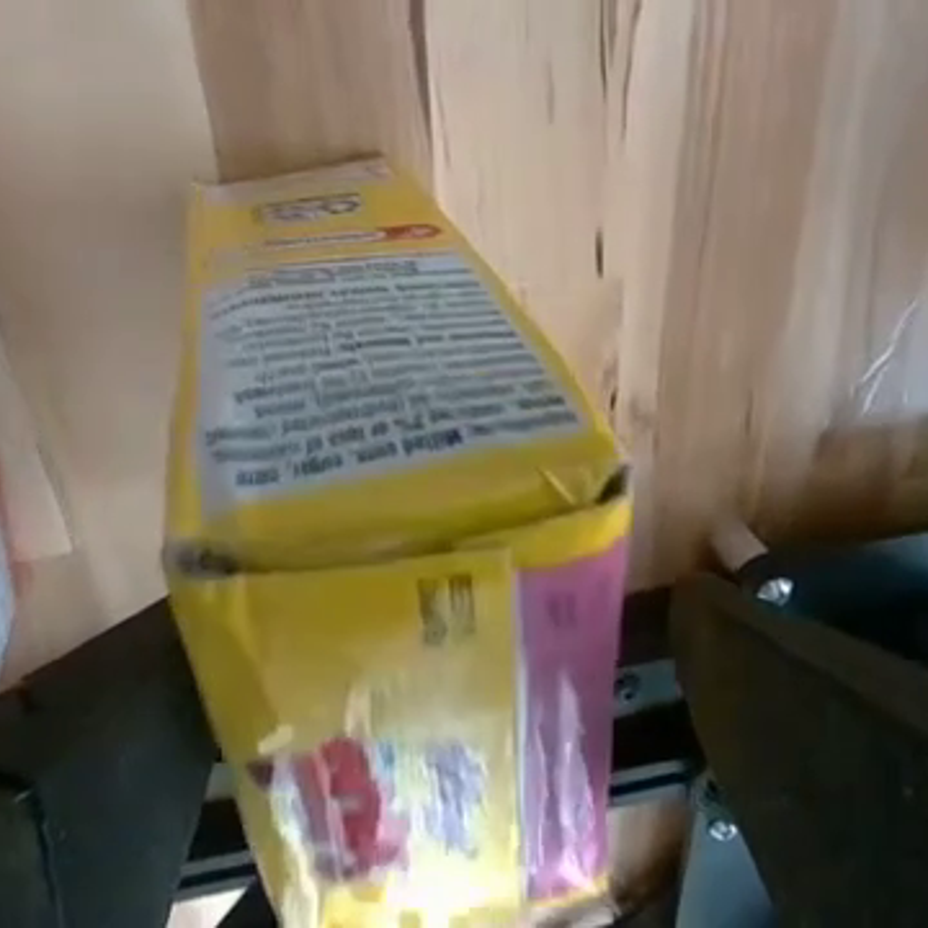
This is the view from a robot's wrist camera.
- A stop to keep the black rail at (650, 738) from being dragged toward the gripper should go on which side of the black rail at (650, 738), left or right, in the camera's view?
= left
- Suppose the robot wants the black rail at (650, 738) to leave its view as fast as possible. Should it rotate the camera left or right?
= left
